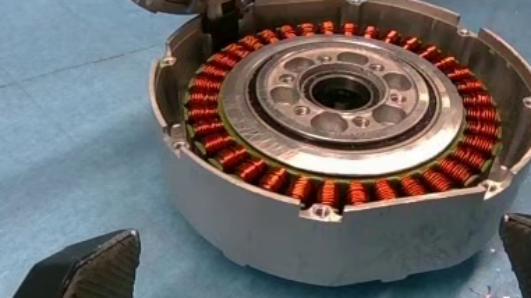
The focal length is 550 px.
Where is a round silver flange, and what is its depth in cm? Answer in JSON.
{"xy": [396, 120], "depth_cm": 13.6}
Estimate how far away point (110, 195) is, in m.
0.147
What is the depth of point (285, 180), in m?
0.119
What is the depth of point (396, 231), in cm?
10.7
